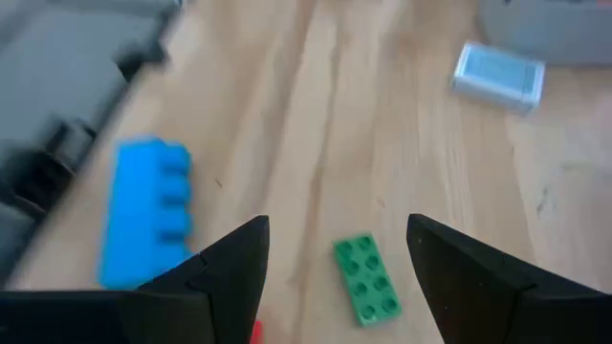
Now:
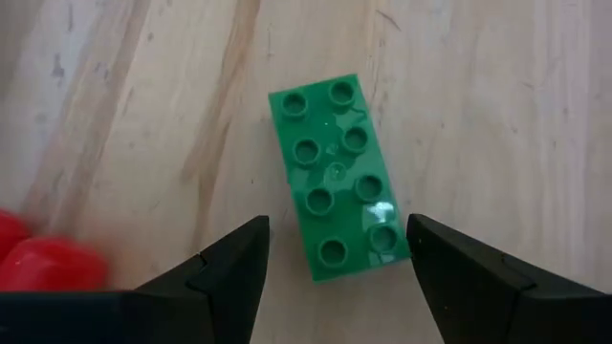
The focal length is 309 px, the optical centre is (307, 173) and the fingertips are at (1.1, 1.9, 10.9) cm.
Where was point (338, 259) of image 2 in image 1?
[371, 314]
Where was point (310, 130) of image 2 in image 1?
[353, 257]
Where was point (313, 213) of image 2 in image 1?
[359, 293]
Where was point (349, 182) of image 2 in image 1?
[372, 280]
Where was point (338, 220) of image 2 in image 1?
[369, 296]
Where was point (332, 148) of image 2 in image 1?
[363, 265]
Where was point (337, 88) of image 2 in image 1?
[363, 238]
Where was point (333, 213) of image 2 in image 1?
[367, 293]
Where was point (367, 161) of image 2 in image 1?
[379, 270]
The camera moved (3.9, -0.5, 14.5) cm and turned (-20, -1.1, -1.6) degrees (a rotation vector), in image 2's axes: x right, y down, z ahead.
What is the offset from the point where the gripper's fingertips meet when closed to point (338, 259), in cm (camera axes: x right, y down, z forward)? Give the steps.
Same point in image 1: (371, 314)
Lens distortion: small
With the camera's turn undone = (371, 314) rotated by (20, 1.1, 1.6) degrees = (369, 199)
Parallax in y = 199 - 259 = -60 px
Pixels from centre = 199 - 173 = 26 px
Depth = (focal length · move down - pixels from centre · move ahead) / parallax = (309 · (-0.5) - 26 · 14.5) / (-60) = (-154.5 - 377) / (-60) = -531.5 / (-60) = 8.9 cm
Right of the camera = (x - centre x) · depth / focal length = (338 - 307) · 8.9 / 309 = 0.9 cm
Down from the camera = (y - centre y) · depth / focal length = (259 - 173) · 8.9 / 309 = 2.5 cm
From the fingertips = (right, down, depth) - fingertips = (0.9, 2.5, 8.9) - (1.1, 1.9, 10.9) = (-0.2, 0.6, -2.0) cm
If I closed now, would that point be between the fingertips? yes
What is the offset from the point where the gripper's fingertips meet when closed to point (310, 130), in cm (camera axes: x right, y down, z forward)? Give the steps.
Same point in image 1: (353, 257)
Lens distortion: small
With the camera's turn undone = (353, 257) rotated by (20, 1.1, 1.6) degrees = (357, 148)
Parallax in x = 357 - 310 = 47 px
Pixels from centre = 357 - 307 = 50 px
Depth = (focal length · move right - pixels from centre · move ahead) / parallax = (309 · 3.9 - 50 · 14.5) / 47 = (1205.1 - 725) / 47 = 480.1 / 47 = 10.2 cm
Right of the camera = (x - centre x) · depth / focal length = (310 - 307) · 10.2 / 309 = 0.1 cm
Down from the camera = (y - centre y) · depth / focal length = (130 - 173) · 10.2 / 309 = -1.4 cm
From the fingertips = (right, down, depth) - fingertips = (0.1, -1.4, 10.2) - (1.1, 1.9, 10.9) = (-1.0, -3.3, -0.7) cm
If I closed now, would that point be between the fingertips? no
